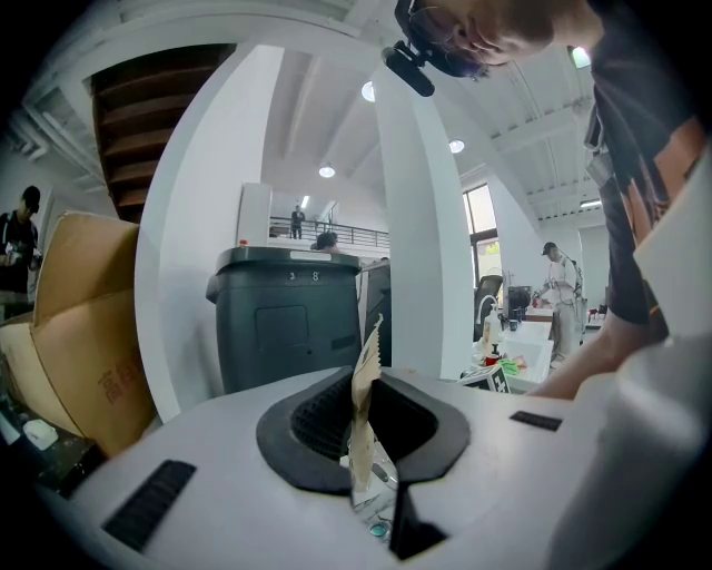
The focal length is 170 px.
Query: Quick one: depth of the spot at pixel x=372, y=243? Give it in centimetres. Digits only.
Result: 651.6
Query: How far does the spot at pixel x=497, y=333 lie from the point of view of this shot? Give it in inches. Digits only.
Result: 31.2
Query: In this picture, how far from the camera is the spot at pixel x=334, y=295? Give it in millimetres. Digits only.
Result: 598
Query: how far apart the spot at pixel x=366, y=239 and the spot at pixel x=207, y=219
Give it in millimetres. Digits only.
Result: 6114
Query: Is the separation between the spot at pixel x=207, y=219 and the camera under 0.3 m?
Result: nope
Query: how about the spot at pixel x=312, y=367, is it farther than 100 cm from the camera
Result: nope
